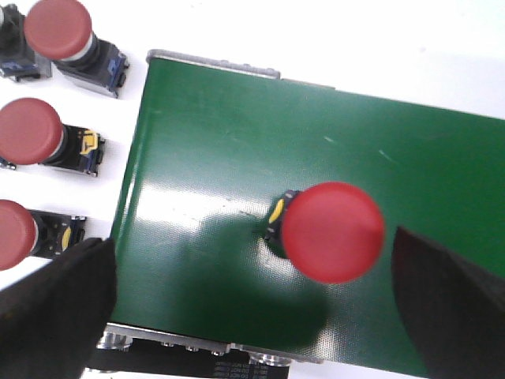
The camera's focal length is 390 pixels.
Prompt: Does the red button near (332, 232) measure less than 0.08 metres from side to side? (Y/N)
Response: Y

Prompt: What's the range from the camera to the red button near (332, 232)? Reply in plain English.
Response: It's roughly 0.151 metres from the lens.

